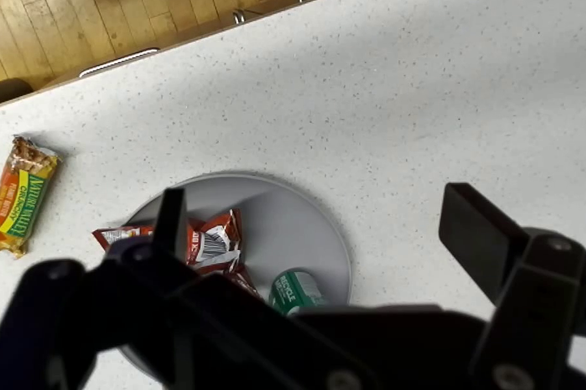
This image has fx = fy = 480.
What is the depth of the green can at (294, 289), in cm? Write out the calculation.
Actual span ≈ 5.3 cm
Endpoints: (268, 296), (318, 284)
Span in pixels = √((318 − 268)² + (296 − 284)²) = 51 px
Depth = focal length × actual span ÷ span in pixels = 480 × 5.3 ÷ 51 = 49.9 cm
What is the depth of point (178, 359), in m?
0.100
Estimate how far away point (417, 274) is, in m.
0.526
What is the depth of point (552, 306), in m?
0.088
